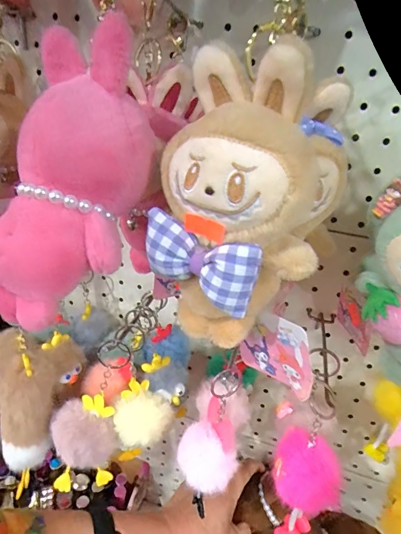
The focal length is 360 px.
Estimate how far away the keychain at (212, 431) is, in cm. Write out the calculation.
Edges: (229, 368), (203, 495)
Real span ≈ 11.1 cm
Span in the image = √((229 − 203)² + (495 − 368)²) = 130 px
Distance = focal length × real span / span in the image = 360 × 11.1 / 130 = 30.7 cm
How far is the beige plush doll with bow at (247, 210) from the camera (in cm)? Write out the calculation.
Edges: (291, 34), (207, 341)
Real span ≈ 16.8 cm
Span in the image = √((291 − 207)² + (341 − 34)²) = 318 px
Distance = focal length × real span / span in the image = 360 × 16.8 / 318 = 19.0 cm
